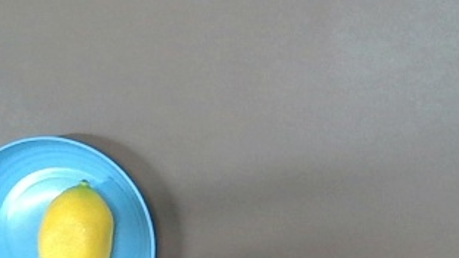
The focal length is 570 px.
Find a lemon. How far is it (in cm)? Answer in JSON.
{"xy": [74, 239], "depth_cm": 47.9}
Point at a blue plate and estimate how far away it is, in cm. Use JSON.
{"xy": [2, 201], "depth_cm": 53.8}
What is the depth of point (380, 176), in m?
0.507
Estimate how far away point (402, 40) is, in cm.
49.1
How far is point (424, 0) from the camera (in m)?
0.485
